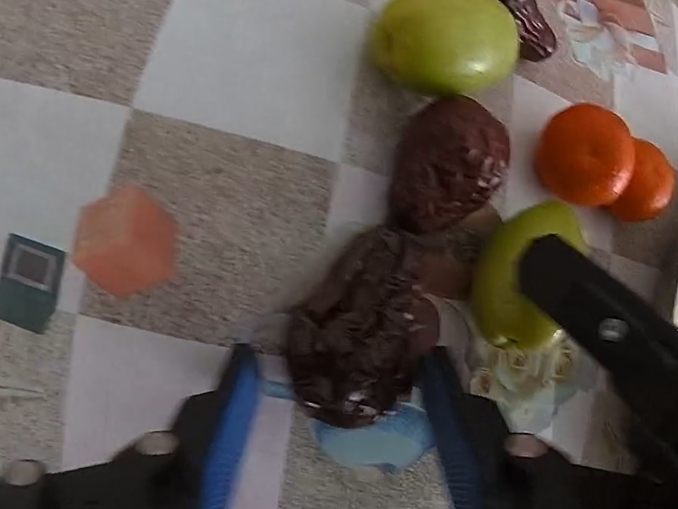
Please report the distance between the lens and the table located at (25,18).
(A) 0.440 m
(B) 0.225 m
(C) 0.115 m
C
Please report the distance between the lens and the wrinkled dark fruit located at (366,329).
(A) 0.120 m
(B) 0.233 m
A
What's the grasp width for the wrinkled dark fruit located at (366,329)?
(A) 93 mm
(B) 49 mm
B
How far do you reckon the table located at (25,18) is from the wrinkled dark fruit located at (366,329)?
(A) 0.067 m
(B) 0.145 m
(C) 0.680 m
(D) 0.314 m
B
